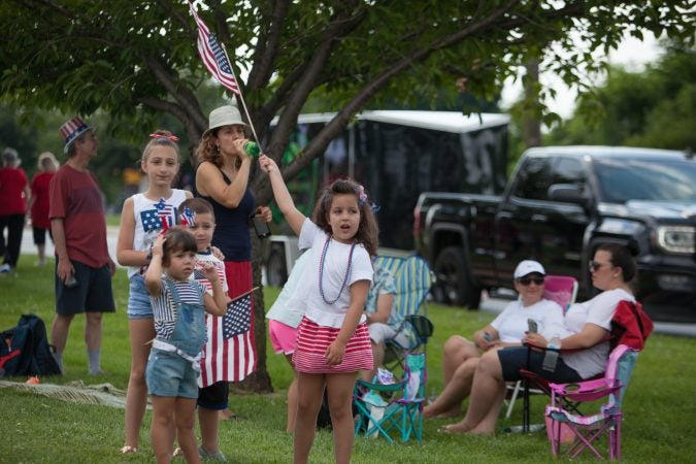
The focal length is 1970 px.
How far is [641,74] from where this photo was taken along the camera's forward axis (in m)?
73.3

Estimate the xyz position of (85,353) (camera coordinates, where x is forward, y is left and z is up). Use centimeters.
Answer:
(1753, 234, -108)

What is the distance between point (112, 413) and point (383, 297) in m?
2.66

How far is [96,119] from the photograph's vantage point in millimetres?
71921

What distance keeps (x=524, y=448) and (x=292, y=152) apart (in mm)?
20802

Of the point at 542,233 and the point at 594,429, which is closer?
the point at 594,429

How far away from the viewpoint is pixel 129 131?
51.1 feet

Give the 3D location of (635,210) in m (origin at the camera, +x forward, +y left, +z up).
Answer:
(20.84, -3.05, 0.22)

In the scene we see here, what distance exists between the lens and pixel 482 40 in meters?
14.6

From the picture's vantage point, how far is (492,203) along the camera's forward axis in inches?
953

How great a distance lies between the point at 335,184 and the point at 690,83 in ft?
203

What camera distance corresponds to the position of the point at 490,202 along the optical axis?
24.3 metres

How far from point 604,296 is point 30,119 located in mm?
5077

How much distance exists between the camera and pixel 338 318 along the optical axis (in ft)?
30.6

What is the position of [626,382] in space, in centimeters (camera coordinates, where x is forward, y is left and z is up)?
(1252, -177, -95)

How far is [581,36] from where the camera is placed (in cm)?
1520

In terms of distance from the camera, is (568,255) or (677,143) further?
(677,143)

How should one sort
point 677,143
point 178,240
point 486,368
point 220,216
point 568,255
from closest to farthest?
point 178,240
point 220,216
point 486,368
point 568,255
point 677,143

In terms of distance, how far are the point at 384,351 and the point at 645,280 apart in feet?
22.7

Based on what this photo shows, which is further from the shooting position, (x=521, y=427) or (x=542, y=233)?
(x=542, y=233)

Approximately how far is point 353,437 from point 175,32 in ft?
17.2

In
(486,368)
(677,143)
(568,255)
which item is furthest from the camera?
(677,143)

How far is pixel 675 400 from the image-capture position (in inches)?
614
